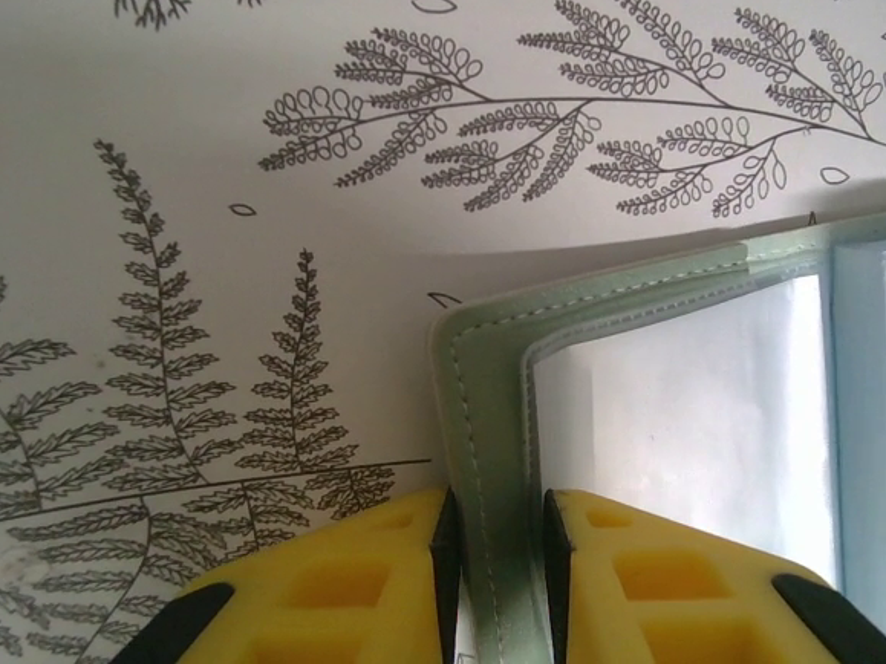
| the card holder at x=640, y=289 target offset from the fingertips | Right by 23 millimetres, up by 30 millimetres and forward by 20 millimetres. |
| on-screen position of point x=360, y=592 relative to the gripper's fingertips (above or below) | Below. |
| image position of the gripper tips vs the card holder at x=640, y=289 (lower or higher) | Lower. |
